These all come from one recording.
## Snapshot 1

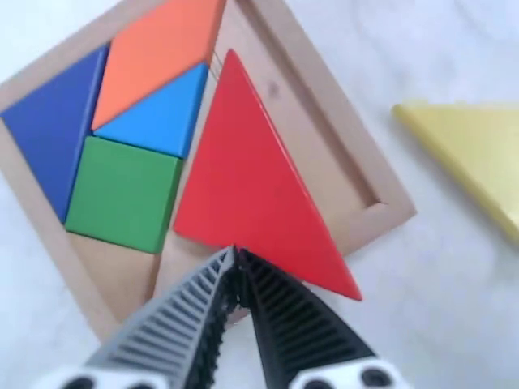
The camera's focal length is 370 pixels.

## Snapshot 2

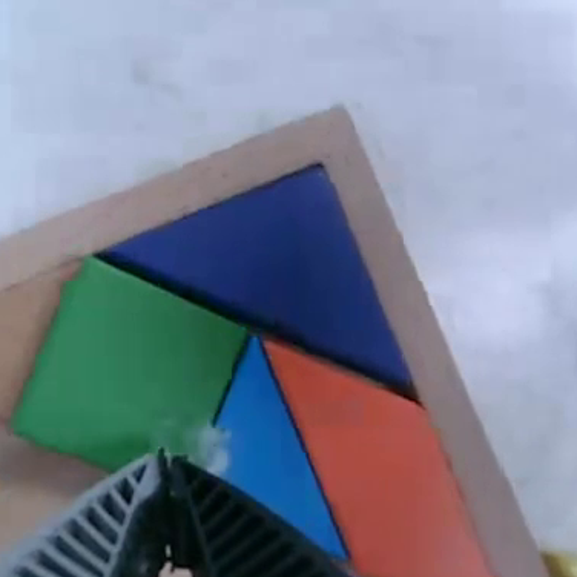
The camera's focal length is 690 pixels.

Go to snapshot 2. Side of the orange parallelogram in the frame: right.
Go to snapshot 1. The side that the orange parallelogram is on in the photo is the left.
